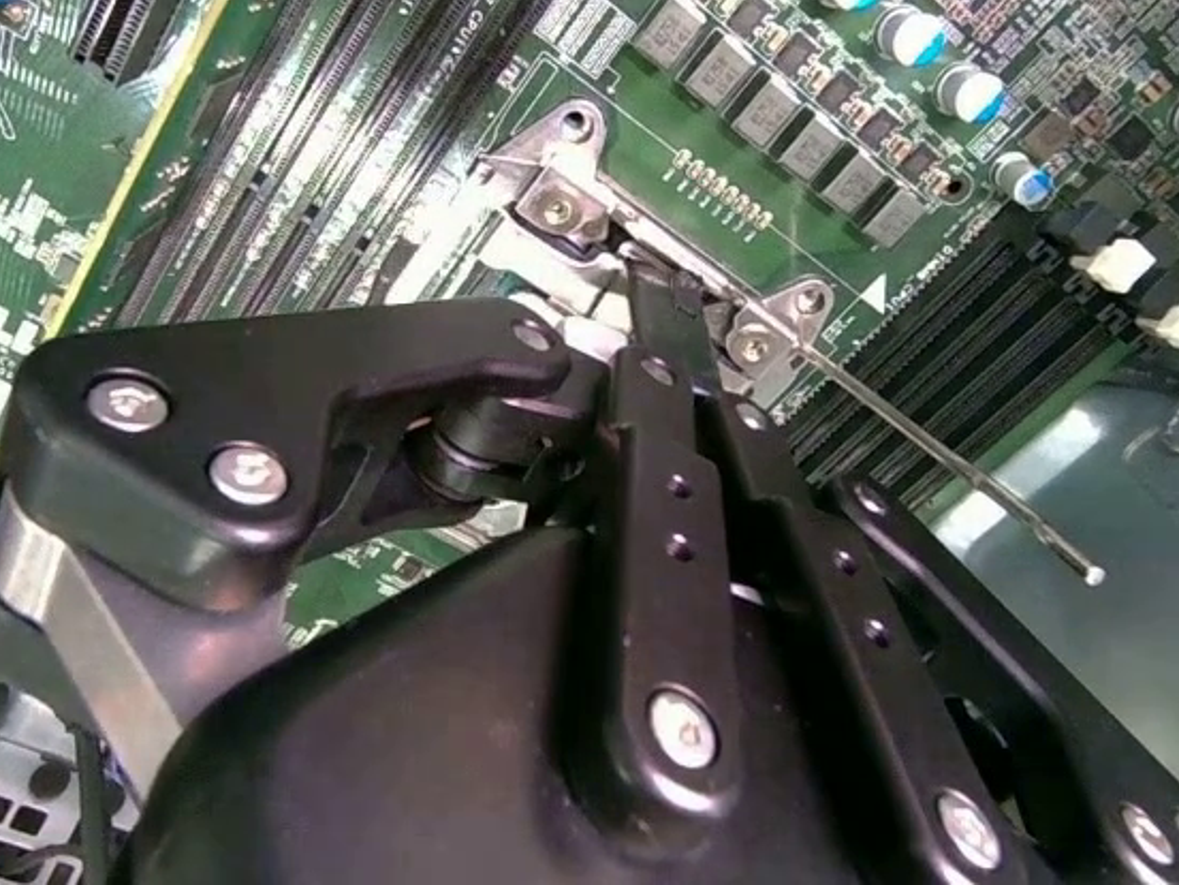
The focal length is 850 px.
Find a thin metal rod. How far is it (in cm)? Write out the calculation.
Position in the image: (895, 420)
Endpoints: (808, 345), (1104, 580)
Span in the image = sqrt((1104 - 808)**2 + (580 - 345)**2) = 378 px
True span ~ 7.1 cm
Distance = focal length * true span / span in the image = 850 * 7.1 / 378 = 16.0 cm
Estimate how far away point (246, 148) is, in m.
0.14
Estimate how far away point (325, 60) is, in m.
0.14
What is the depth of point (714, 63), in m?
0.13
